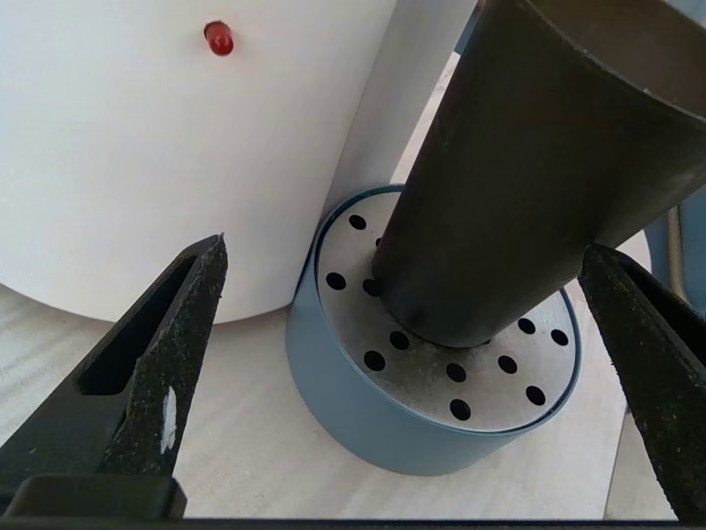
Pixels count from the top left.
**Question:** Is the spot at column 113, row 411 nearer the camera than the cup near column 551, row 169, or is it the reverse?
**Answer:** I'd say the spot at column 113, row 411.

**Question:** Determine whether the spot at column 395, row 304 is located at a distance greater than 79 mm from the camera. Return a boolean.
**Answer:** True

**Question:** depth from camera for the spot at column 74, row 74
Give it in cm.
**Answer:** About 10.5 cm from the camera.

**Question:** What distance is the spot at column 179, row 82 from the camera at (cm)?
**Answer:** Somewhere near 10.7 cm.

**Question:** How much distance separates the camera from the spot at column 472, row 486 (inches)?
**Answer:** 8.0 in.

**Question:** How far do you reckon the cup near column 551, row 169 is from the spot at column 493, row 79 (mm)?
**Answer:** About 24 mm.

